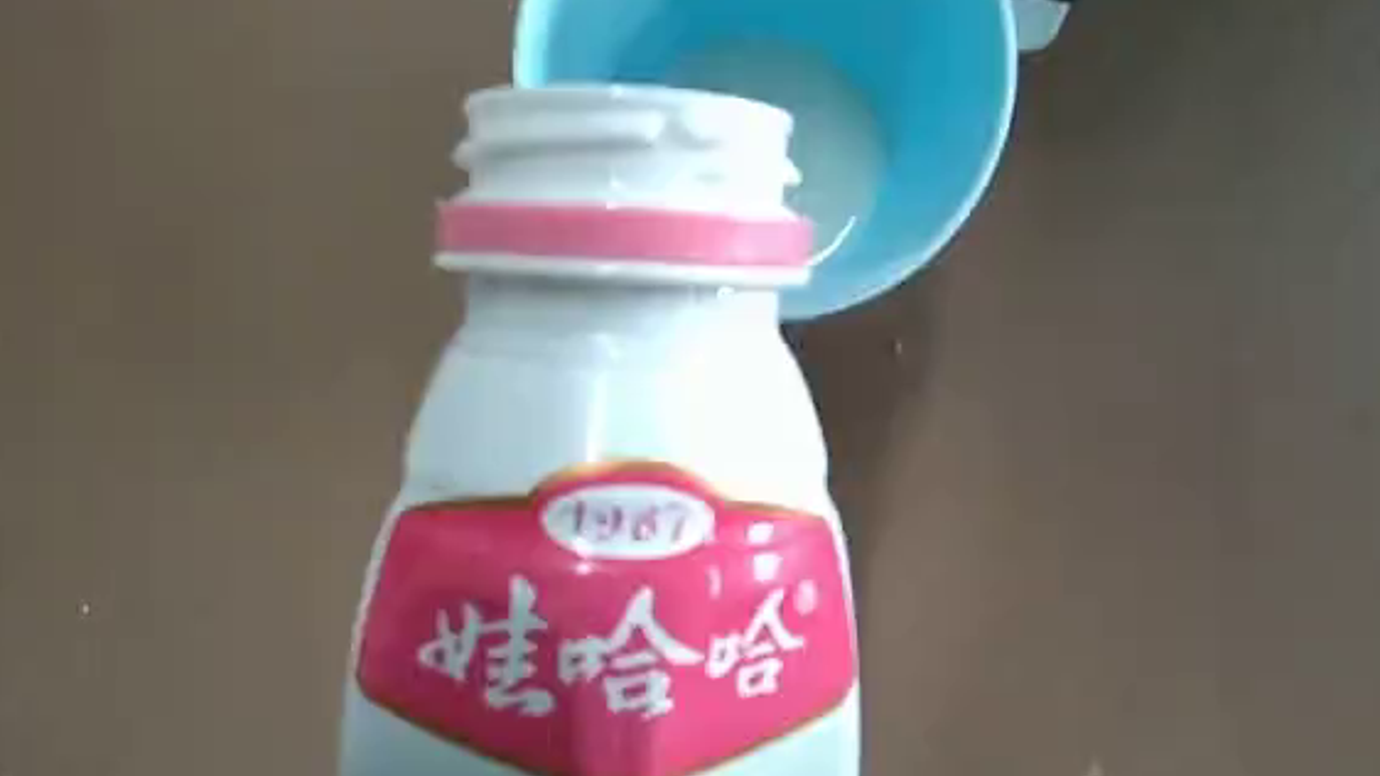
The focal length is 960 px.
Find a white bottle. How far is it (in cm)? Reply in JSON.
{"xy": [597, 767], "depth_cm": 8.5}
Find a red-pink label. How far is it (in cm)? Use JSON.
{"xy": [620, 627], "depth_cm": 8.5}
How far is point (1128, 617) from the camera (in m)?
0.23
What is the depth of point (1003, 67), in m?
0.14
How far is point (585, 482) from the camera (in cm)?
8.7
